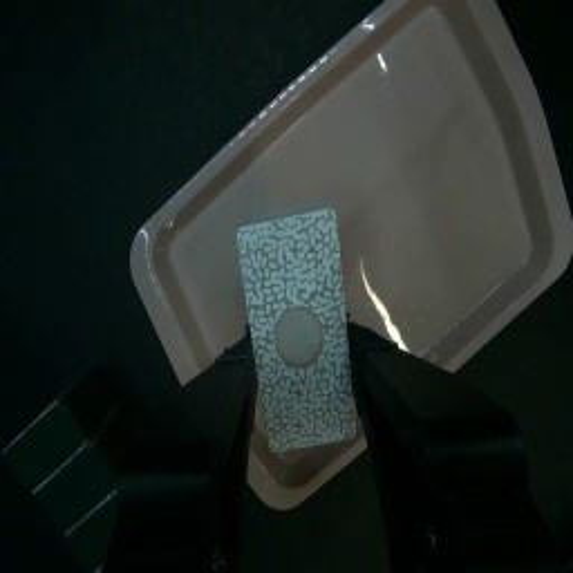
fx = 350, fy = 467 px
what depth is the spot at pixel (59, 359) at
20.5 cm.

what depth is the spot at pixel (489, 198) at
19.4 cm.

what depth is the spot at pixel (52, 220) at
19.6 cm.

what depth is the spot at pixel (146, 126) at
19.2 cm.

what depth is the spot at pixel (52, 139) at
19.2 cm.

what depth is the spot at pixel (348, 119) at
18.7 cm.

